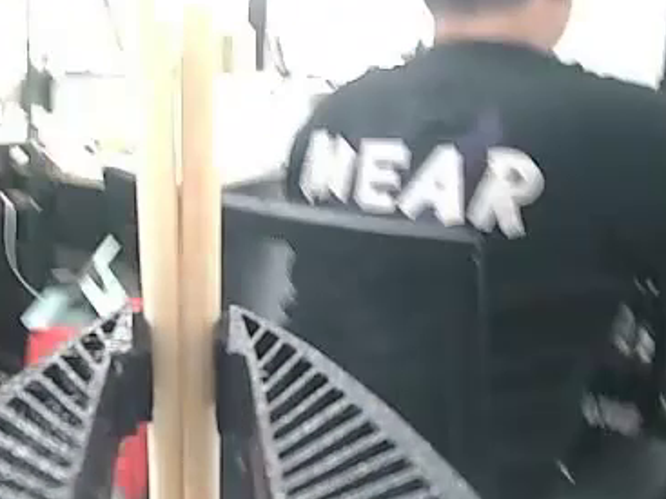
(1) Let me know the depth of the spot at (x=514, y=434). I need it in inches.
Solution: The spot at (x=514, y=434) sits about 32.2 inches away.
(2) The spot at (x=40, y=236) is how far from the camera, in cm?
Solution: It's roughly 194.3 centimetres from the lens.
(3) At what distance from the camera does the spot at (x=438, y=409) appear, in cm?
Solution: Around 77.4 centimetres.
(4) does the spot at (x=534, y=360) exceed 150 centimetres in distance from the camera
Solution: No.
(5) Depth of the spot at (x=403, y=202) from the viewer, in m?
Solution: I'd estimate 0.793 metres.
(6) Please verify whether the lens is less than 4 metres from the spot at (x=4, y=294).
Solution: Yes.
